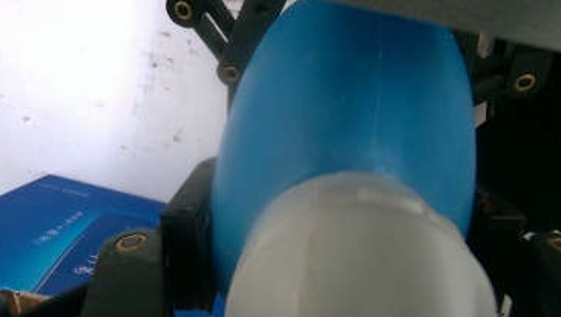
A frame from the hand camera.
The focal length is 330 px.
The spot at (428,48) and the white cap at pixel (356,271) sit about 1.9 in from each other.
The straight-line distance between the spot at (183,115) and the spot at (163,277) is 11.9 in.
As far as I can tell, the spot at (448,126) is 2.6 in from the camera.
Straight-line distance, the spot at (448,126) to the spot at (101,222): 12.5 in.
Between the white cap at pixel (356,271) and the spot at (183,115), the object deeper in the scene is the spot at (183,115).
Looking at the spot at (45,118) and the spot at (169,218), the one further back is the spot at (45,118).
The estimated depth of the spot at (163,277) from the camera is 2.4 in.
The depth of the spot at (101,222) is 12.1 in.
